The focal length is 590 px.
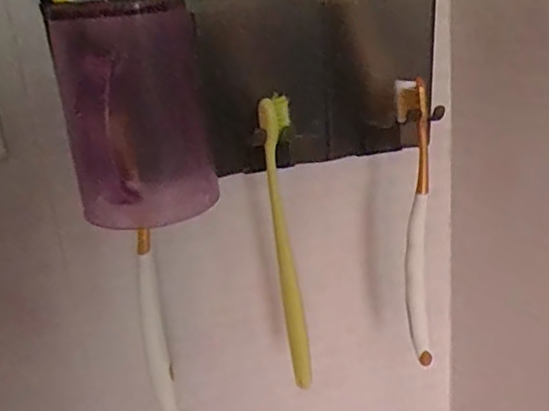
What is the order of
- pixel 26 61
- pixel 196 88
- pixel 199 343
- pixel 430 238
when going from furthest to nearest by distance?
1. pixel 430 238
2. pixel 199 343
3. pixel 26 61
4. pixel 196 88

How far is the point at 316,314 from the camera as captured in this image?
466 millimetres

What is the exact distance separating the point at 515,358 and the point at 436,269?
9.0 centimetres

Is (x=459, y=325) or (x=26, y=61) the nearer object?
(x=26, y=61)

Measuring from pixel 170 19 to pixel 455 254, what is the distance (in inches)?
12.11

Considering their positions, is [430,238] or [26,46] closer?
[26,46]

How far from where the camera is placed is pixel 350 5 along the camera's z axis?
0.34 metres

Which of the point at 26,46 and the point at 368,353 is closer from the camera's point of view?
the point at 26,46

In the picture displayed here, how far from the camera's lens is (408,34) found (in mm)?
357

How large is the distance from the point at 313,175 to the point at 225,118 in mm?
109

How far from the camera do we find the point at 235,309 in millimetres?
439

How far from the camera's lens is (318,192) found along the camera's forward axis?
422 millimetres

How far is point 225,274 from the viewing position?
0.42 m

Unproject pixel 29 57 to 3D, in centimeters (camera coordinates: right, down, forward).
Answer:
(-14.4, -8.6, 34.4)

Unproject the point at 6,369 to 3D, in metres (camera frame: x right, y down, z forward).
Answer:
(-0.183, 0.112, 0.401)

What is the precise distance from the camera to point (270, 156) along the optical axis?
0.32m

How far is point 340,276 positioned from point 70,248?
202mm

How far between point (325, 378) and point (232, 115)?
26.3cm

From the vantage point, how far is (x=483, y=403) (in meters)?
0.49

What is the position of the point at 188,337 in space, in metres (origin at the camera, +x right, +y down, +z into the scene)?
(-0.063, 0.096, 0.426)

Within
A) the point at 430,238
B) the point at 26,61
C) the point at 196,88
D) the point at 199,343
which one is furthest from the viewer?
the point at 430,238

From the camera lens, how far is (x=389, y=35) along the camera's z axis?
0.35 metres

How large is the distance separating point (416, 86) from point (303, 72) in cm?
6.5
